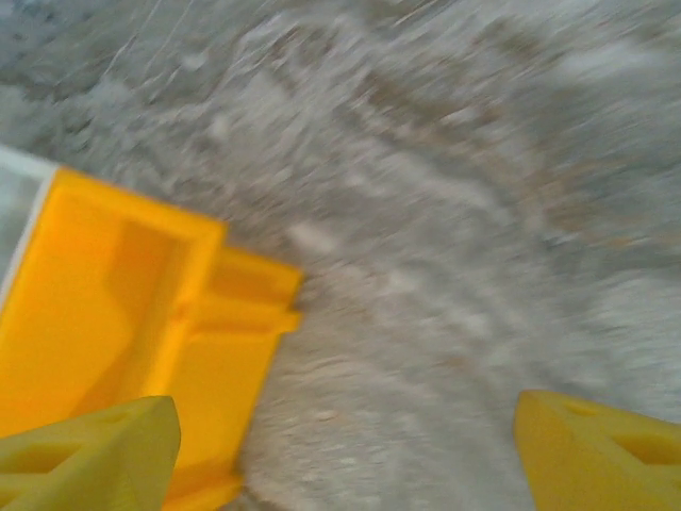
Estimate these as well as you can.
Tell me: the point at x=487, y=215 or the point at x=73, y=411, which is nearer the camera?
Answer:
The point at x=487, y=215.
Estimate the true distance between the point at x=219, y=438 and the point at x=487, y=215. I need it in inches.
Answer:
Approx. 6.4 inches.
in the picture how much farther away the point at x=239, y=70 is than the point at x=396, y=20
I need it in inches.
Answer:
Approx. 2.0 inches.
